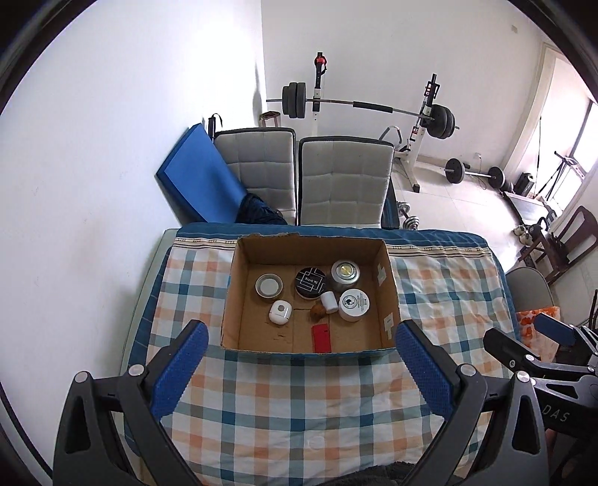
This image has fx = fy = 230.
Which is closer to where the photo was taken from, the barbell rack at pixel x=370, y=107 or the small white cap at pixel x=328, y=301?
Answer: The small white cap.
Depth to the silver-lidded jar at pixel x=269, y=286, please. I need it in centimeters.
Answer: Around 48.9 cm.
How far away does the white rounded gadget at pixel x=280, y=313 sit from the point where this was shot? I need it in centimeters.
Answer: Around 45.5 cm.
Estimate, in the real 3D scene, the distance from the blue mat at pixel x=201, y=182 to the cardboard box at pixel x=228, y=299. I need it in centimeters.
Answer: Around 51.9 cm.
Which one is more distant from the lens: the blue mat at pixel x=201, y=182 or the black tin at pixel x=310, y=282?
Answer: The blue mat.
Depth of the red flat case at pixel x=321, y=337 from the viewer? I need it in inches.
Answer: Around 17.4 in.
